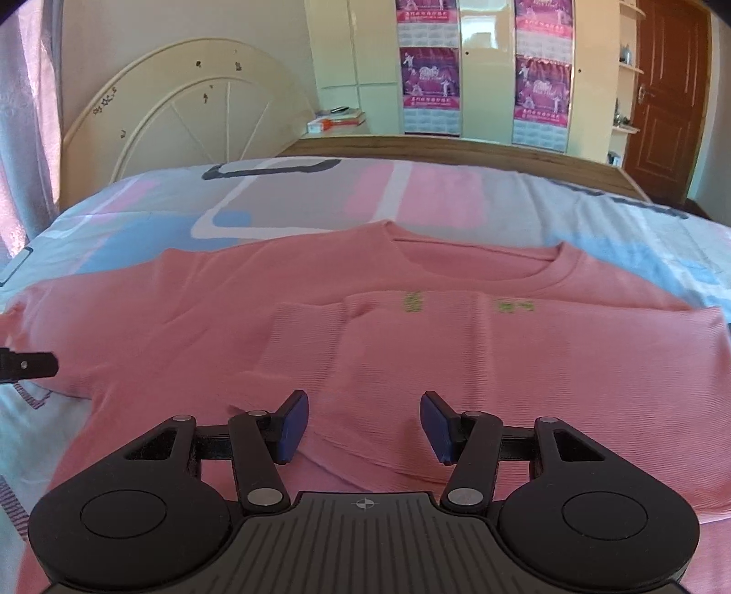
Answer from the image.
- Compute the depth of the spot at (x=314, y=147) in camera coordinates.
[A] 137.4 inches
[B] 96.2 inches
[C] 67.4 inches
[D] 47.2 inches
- [C] 67.4 inches
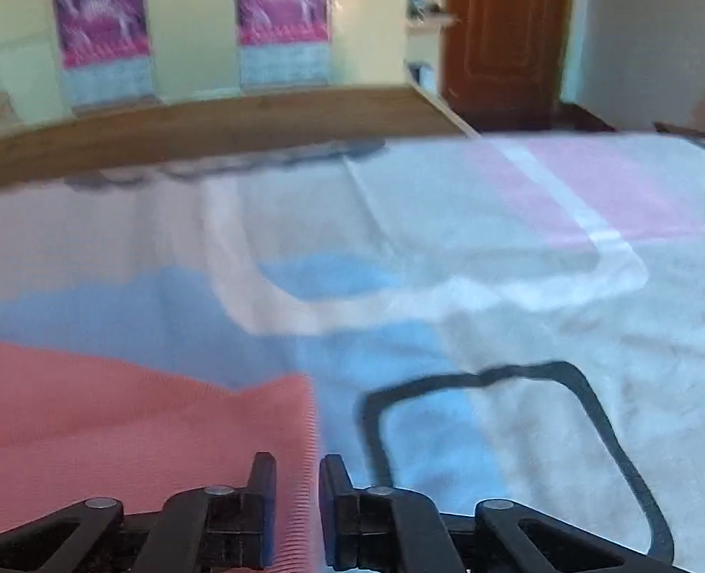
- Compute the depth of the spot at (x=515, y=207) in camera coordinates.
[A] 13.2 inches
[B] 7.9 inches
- [A] 13.2 inches
